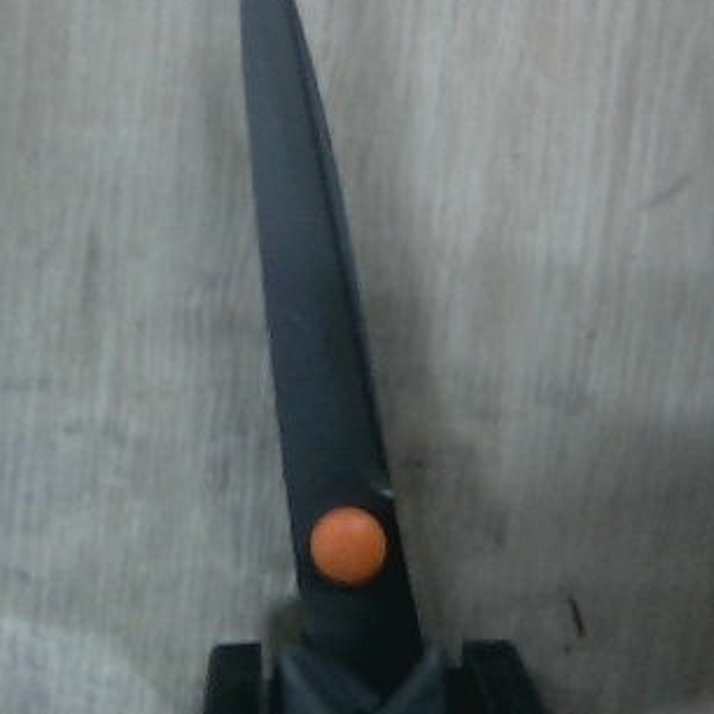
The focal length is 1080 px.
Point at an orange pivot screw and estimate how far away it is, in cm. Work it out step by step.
Location: (348, 540)
Edges: (348, 507), (348, 586)
Size in the image = 586 − 507 = 79 px
True size ≈ 1.1 cm
Depth = focal length × true size / size in the image = 1080 × 1.1 / 79 = 15.0 cm
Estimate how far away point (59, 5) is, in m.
0.149
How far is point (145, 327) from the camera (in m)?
0.153
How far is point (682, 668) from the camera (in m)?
0.154
